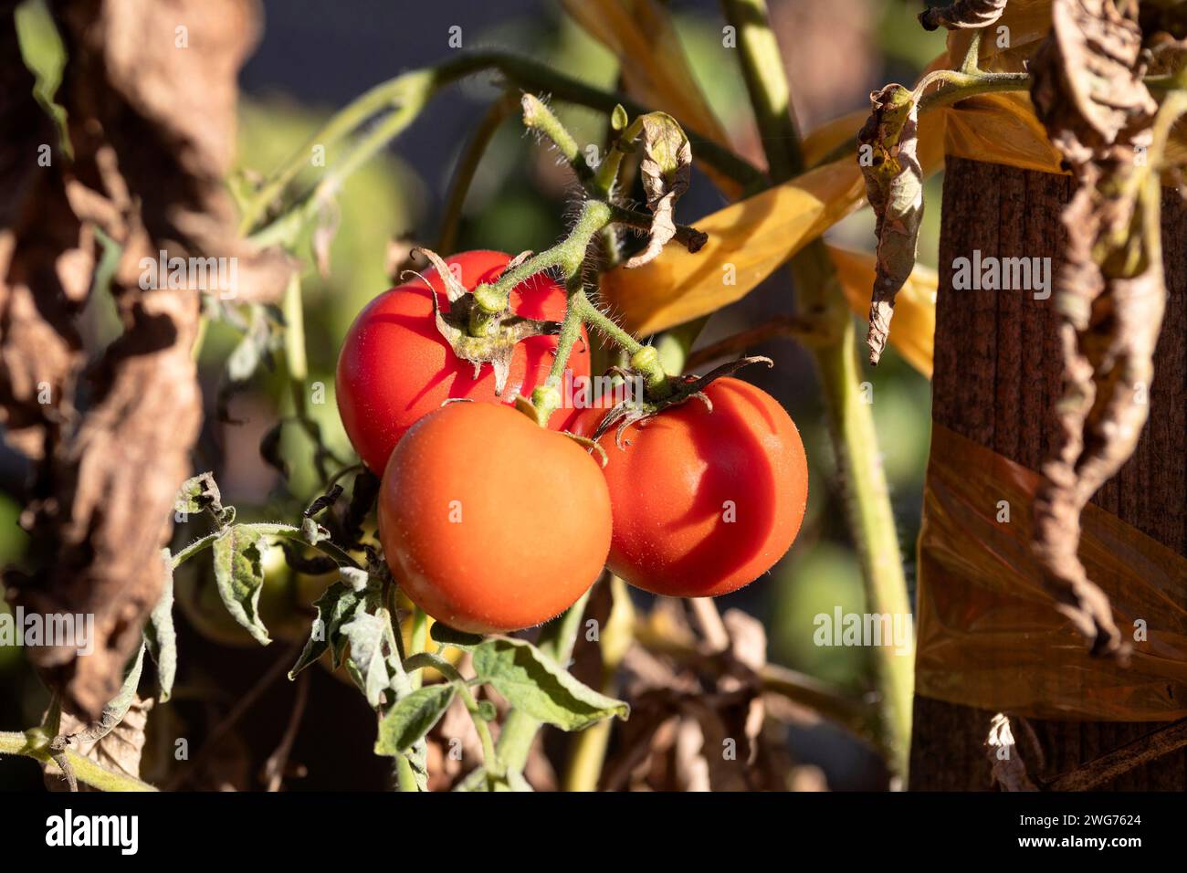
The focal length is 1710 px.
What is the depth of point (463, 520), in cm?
42.9
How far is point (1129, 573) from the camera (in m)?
0.523
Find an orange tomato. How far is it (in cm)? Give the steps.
Location: (493, 517)
Edge pixels: (393, 453), (590, 583)
Apparent size = sqrt((590 - 393)^2 + (583 - 453)^2) = 236 px
Actual size: about 6.0 cm
Distance from the camera = focal length * actual size / apparent size = 1710 * 6.0 / 236 = 43.5 cm
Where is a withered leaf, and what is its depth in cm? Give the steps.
Location: (890, 198)
Edge pixels: (877, 362), (895, 84)
Apparent size = sqrt((895 - 877)^2 + (362 - 84)^2) = 279 px
Actual size: about 7.2 cm
Distance from the camera = focal length * actual size / apparent size = 1710 * 7.2 / 279 = 44.1 cm
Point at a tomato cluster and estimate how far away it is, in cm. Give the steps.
Location: (540, 484)
Edge pixels: (341, 412), (793, 537)
Apparent size = sqrt((793 - 341)^2 + (537 - 412)^2) = 469 px
Actual size: about 12.6 cm
Distance from the camera = focal length * actual size / apparent size = 1710 * 12.6 / 469 = 45.9 cm
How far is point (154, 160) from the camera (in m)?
0.394
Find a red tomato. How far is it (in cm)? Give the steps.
Location: (426, 363)
Edge pixels: (339, 399), (564, 299)
Apparent size = sqrt((564 - 339)^2 + (399 - 299)^2) = 246 px
Actual size: about 6.8 cm
Distance from the camera = focal length * actual size / apparent size = 1710 * 6.8 / 246 = 47.3 cm
